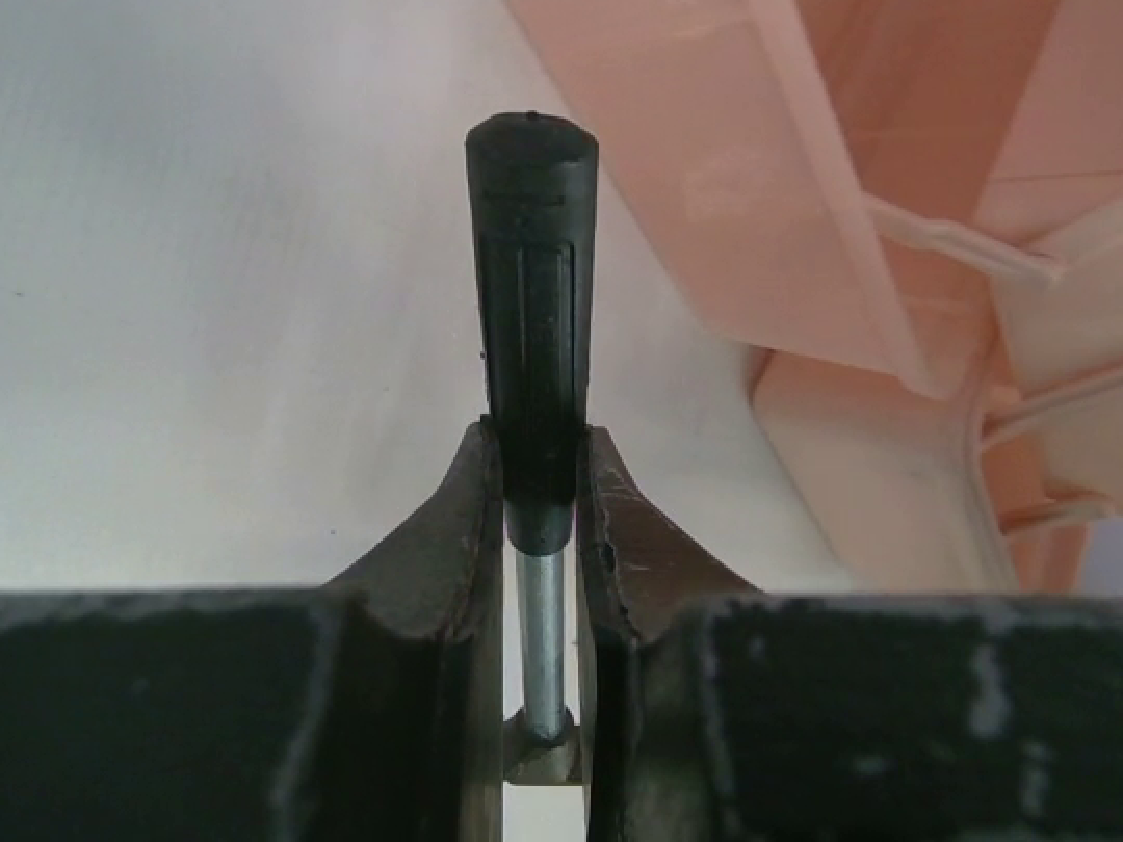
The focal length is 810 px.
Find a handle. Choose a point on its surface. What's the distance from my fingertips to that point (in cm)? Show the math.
Where the fingertips would meet: pixel (543, 445), depth ≈ 14.9 cm
Handle: pixel (533, 165), depth ≈ 10.8 cm
Ahead = object depth − fingertip depth = 10.8 − 14.9 = -4.1 cm
Right of the fingertips ≈ -0.1 cm
Down from the fingertips ≈ -4.2 cm
Total distance = √(ahead² + right² + down²) = √((-4.1)² + (-0.1)² + (-4.2)²) = 5.9 cm
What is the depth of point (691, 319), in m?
0.35
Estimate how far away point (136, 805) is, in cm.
2.9
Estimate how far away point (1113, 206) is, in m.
0.21
